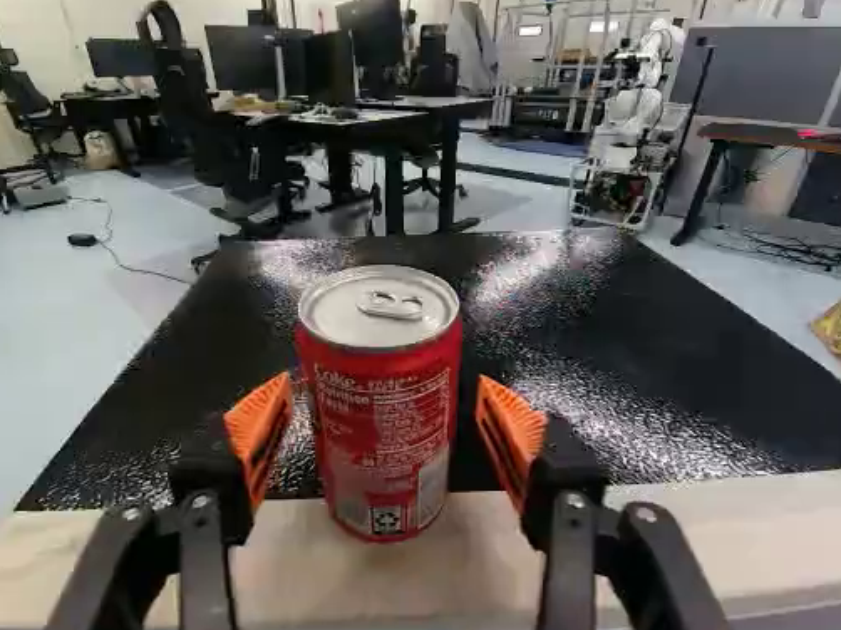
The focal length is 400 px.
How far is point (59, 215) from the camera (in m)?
3.20
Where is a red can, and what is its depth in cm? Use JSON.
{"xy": [377, 335], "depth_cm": 12.1}
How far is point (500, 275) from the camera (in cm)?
38.3
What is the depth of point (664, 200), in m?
2.78
